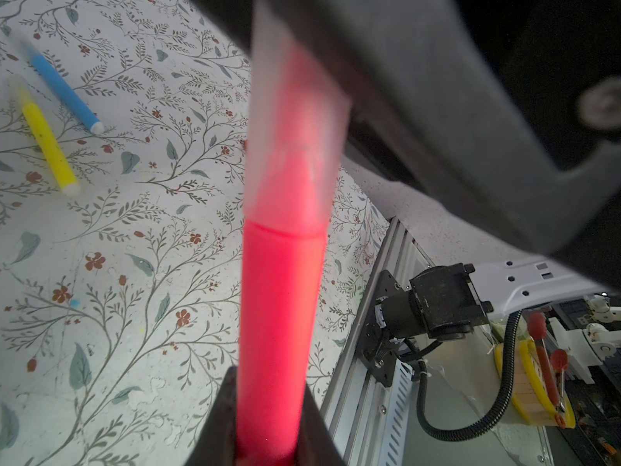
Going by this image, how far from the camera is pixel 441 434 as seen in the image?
353 millimetres

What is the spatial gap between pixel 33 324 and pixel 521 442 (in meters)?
0.86

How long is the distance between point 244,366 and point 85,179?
11.34 inches

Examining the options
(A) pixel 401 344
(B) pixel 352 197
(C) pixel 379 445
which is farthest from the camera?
(B) pixel 352 197

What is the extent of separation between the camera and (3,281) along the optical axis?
0.16m

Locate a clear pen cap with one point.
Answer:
[294, 141]

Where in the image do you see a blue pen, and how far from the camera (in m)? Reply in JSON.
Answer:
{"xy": [63, 95], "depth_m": 0.244}

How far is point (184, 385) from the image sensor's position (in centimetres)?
22.6

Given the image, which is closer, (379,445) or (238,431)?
(238,431)

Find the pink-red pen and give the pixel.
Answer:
(278, 322)

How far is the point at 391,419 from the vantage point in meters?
0.39

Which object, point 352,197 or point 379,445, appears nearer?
point 379,445

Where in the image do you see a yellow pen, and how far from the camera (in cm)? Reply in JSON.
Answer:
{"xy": [46, 141], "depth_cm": 21.1}

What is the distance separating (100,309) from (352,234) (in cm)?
43.3

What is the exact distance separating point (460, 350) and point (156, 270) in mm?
636

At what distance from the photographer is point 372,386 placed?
393 mm

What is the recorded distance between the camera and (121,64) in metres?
0.33

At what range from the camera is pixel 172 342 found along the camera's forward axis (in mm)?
232

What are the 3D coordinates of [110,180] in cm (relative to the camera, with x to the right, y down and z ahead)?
(-21.7, -5.3, 25.1)

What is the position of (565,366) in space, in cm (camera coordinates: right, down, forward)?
(59.5, 29.5, 74.0)

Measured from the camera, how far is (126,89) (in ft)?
1.03
